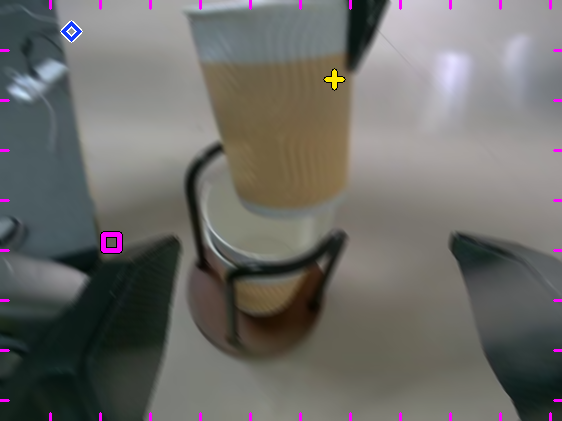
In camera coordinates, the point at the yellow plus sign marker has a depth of 156 millimetres.
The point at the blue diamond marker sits 478 millimetres from the camera.
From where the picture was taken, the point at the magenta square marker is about 322 millimetres away.
